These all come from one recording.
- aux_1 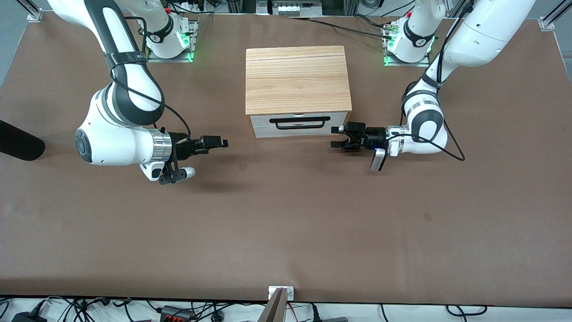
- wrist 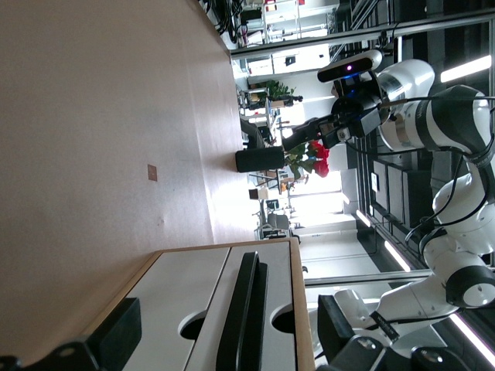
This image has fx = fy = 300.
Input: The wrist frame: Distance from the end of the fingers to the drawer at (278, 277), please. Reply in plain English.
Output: Close to 0.167 m.
